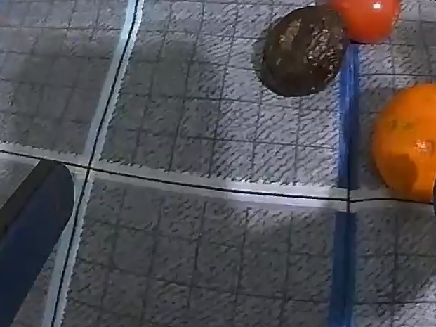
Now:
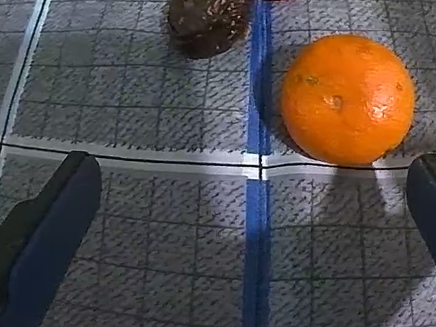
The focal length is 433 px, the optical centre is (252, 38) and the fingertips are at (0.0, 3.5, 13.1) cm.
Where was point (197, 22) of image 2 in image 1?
[296, 65]
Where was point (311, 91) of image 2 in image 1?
[406, 135]
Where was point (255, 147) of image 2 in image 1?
[344, 182]
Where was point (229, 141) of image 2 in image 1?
[320, 176]
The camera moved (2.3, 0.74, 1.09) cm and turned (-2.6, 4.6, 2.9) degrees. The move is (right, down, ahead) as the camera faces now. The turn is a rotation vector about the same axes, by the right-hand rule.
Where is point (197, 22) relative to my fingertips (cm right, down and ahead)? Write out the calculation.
Match in image 1: (296, 65)
Lens distortion: small
Corrected for the turn = (296, 65) rotated by (2.6, -4.6, -2.9) degrees = (262, 44)
Disparity in x = 262 - 197 = 65 px
Pixels from centre = 262 - 252 = 10 px
Depth = (focal length * move right - pixels from centre * move ahead) / disparity = (433 * 2.3 - 10 * 1.09) / 65 = (995.9 - 10.9) / 65 = 985 / 65 = 15.2 cm
Right of the camera = (x - centre x) * depth / focal length = (197 - 252) * 15.2 / 433 = -1.9 cm
Down from the camera = (y - centre y) * depth / focal length = (22 - 38) * 15.2 / 433 = -0.6 cm
From the fingertips = (right, down, depth) - fingertips = (-1.9, -0.6, 15.2) - (0.0, 3.5, 13.1) = (-1.9, -4.1, 2.1) cm
Is that point where the fingertips would close? no
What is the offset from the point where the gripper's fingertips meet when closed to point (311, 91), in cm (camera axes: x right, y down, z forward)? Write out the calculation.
Match in image 1: (406, 135)
Lens distortion: too large to triangulate
Depth ≈ 12.5 cm
Right of the camera = (x - centre x) * depth / focal length = (311 - 252) * 12.5 / 433 = 1.7 cm
Down from the camera = (y - centre y) * depth / focal length = (91 - 38) * 12.5 / 433 = 1.5 cm
From the fingertips = (right, down, depth) - fingertips = (1.7, 1.5, 12.5) - (0.0, 3.5, 13.1) = (1.7, -2.0, -0.6) cm
Is that point where the fingertips would close? no
